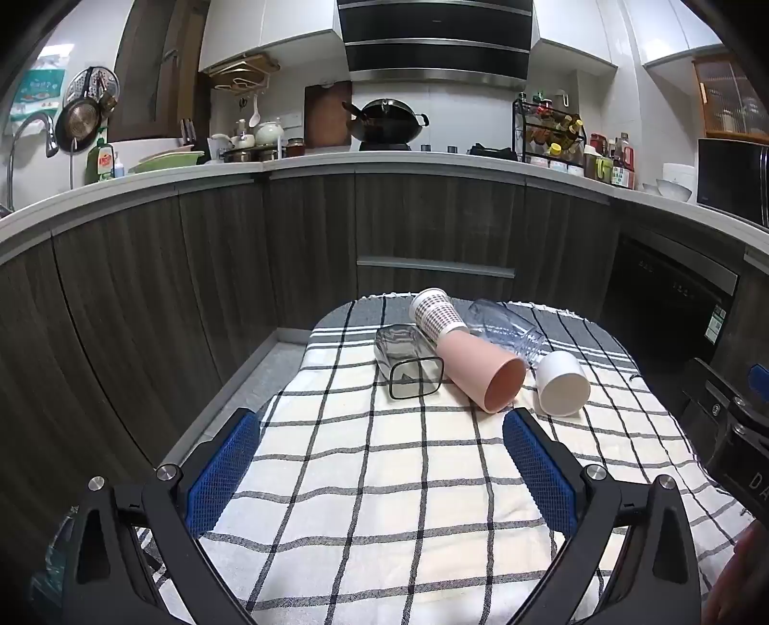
How wide is the pink cup at column 489, row 374 from the gripper's point of view? 6.5 centimetres or so.
distance camera the pink cup at column 489, row 374 30.1 centimetres from the camera.
Estimate how far the pink cup at column 489, row 374 lies from the dotted paper cup at column 433, row 311 in the physical scene. I get 17.5 centimetres.
